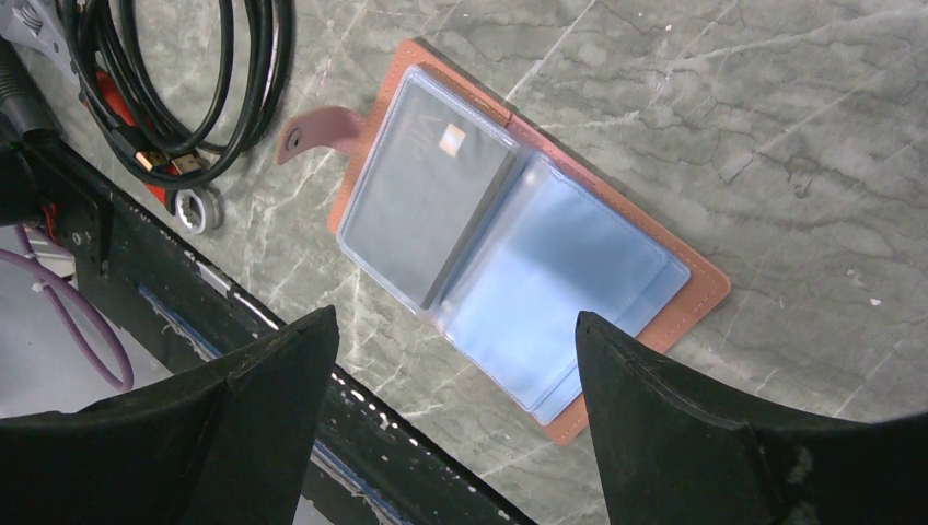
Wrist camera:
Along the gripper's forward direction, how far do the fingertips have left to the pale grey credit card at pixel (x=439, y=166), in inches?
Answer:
Still 2.9 in.
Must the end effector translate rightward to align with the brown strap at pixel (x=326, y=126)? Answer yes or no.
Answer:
no
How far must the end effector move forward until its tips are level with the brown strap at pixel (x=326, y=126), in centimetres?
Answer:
10.3 cm in the pointing direction.
